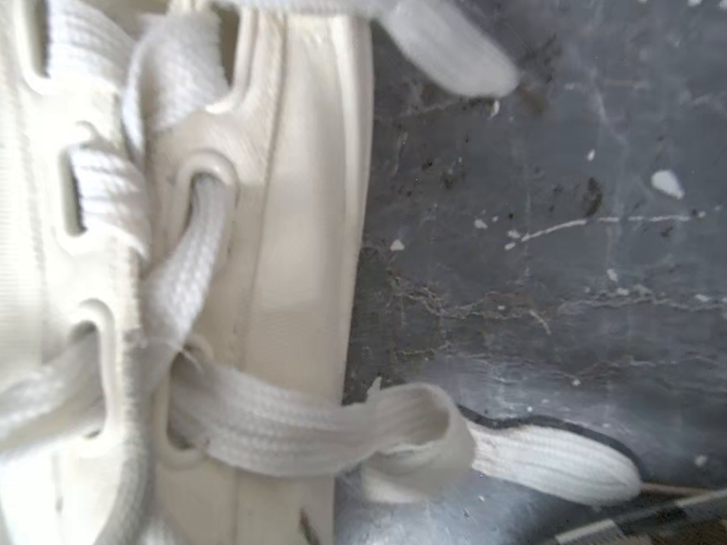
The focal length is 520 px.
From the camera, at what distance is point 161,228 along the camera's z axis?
9.1 cm

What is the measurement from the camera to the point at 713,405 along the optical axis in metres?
0.156

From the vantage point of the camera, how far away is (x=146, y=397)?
82mm

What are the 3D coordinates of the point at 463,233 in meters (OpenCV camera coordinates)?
(0.030, -0.011, 0.171)

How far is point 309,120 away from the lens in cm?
10.4

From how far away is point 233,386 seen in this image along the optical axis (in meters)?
0.090

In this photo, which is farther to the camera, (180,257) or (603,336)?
(603,336)

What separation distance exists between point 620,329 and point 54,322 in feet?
0.494

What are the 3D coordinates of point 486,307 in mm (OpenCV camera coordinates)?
(38, 11, 169)

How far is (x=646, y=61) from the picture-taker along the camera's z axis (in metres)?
0.162

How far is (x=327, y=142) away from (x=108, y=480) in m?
0.072

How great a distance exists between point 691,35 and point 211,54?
0.442 ft

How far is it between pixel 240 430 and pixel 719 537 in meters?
0.120

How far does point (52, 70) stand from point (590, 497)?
17.4 centimetres

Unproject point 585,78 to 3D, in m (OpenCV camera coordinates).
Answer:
(0.063, -0.052, 0.165)

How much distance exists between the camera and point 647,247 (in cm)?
16.0

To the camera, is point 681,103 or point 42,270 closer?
point 42,270

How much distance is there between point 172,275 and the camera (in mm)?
87

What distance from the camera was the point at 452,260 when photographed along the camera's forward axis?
0.564ft

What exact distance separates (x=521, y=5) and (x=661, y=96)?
0.155 feet
